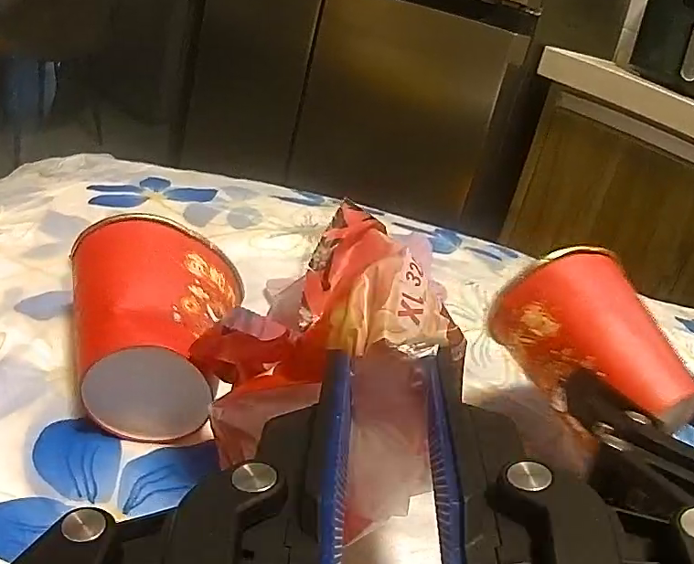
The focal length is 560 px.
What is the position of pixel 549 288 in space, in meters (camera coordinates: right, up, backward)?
(0.083, -0.003, -0.223)

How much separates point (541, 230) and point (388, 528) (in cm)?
81.8

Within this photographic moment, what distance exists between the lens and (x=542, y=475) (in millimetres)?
75

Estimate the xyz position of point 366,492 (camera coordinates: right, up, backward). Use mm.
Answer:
(4, -53, -136)

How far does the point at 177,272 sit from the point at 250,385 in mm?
99

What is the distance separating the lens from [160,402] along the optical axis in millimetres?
201

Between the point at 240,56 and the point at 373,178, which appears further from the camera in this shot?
the point at 240,56

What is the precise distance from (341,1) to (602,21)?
0.558m

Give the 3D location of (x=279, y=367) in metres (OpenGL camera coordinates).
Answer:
(-0.017, -0.021, -0.140)

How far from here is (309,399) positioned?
13.2 cm

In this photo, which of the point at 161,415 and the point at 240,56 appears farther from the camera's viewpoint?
the point at 240,56

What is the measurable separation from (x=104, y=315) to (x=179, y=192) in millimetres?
258

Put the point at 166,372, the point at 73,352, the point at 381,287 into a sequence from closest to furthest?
the point at 381,287 < the point at 166,372 < the point at 73,352

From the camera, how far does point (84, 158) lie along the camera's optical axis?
0.513m

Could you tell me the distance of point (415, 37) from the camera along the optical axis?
2.678ft

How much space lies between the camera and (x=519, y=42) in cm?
74.9

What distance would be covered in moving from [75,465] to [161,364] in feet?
0.176

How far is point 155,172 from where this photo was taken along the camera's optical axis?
0.474 meters

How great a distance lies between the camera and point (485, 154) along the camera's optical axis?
2.737ft

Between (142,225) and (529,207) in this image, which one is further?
(529,207)

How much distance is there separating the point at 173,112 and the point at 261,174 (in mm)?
357

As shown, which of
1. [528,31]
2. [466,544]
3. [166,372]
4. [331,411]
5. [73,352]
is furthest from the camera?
[528,31]

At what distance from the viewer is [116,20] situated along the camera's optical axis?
103.6 cm
